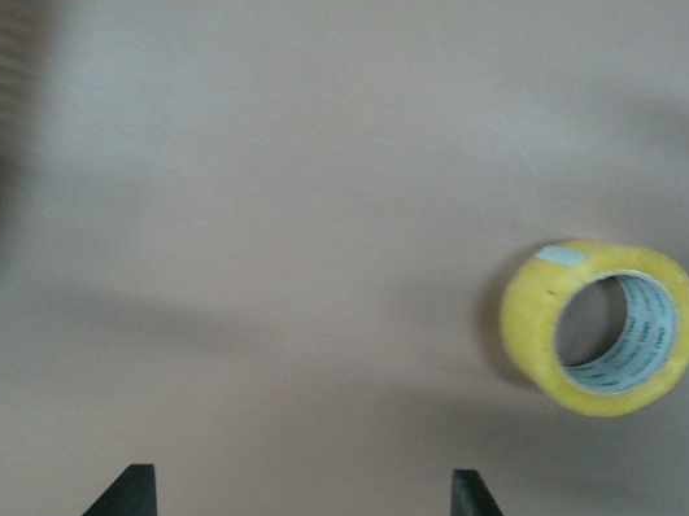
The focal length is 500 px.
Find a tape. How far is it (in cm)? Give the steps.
Pixel: (641, 366)
Edges: (587, 414), (611, 244)
Span in the image = sqrt((611 - 587)**2 + (414 - 244)**2) = 172 px
Actual span ~ 11.0 cm
Depth = focal length * actual span / span in the image = 500 * 11.0 / 172 = 32.0 cm
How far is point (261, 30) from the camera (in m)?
0.307
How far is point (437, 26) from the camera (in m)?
0.311
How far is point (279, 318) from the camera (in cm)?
34.5
